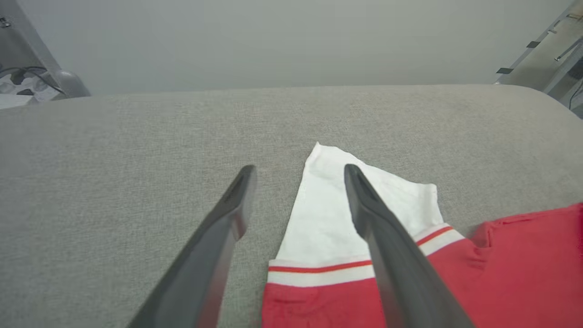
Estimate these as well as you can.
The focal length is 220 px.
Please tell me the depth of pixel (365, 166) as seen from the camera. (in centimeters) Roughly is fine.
Somewhere near 23 cm.

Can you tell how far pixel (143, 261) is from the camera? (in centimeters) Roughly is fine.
It's 15 cm away.

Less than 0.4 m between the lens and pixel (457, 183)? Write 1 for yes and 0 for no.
1

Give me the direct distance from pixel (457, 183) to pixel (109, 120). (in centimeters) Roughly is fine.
I'd say 39 cm.

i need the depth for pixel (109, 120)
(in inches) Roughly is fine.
I'd estimate 9 in.

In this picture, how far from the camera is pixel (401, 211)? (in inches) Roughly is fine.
8 in or so.

